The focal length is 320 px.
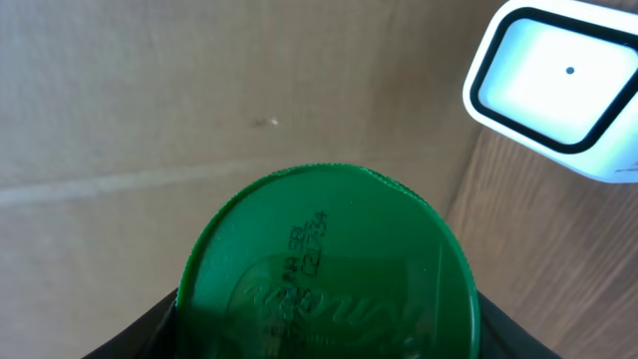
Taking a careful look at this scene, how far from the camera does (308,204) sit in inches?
2.97

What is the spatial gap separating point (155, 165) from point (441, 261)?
0.773 feet

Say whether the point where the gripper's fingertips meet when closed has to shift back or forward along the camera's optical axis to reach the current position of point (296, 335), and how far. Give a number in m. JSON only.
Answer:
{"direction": "back", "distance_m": 0.026}

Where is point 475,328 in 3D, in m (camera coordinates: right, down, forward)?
(0.033, 0.031, 0.068)

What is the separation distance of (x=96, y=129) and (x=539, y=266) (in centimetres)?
39.5

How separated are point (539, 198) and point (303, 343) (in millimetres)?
312

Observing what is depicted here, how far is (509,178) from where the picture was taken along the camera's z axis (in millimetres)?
326

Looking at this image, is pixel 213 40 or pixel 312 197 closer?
pixel 312 197

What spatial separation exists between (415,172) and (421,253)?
0.300m

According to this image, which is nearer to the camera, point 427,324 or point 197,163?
point 427,324

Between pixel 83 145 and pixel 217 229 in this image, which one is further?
pixel 83 145

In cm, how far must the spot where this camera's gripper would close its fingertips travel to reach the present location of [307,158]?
20.9

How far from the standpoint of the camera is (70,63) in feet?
0.629

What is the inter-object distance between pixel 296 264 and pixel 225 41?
0.191 metres

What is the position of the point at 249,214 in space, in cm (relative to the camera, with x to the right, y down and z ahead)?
(-1.6, 0.8, 7.6)

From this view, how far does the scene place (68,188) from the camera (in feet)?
0.766

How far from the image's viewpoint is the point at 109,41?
7.58 inches

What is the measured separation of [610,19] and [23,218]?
0.395 m

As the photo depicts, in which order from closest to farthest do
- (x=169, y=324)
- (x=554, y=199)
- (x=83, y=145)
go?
(x=169, y=324) → (x=83, y=145) → (x=554, y=199)

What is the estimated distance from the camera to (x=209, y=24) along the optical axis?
0.207 meters

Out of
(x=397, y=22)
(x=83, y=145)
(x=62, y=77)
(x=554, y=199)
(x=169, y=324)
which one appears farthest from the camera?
(x=554, y=199)

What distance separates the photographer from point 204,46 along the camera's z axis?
21.3cm

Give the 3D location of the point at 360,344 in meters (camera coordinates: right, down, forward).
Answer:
(0.009, 0.035, 0.068)

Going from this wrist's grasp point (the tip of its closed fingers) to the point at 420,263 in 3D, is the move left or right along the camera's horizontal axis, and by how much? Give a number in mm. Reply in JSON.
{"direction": "right", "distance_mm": 23}

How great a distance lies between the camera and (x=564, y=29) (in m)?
0.189

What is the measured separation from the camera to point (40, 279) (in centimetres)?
26.7

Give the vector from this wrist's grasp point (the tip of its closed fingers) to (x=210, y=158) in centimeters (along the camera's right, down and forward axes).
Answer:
(-8.7, -5.2, 16.6)
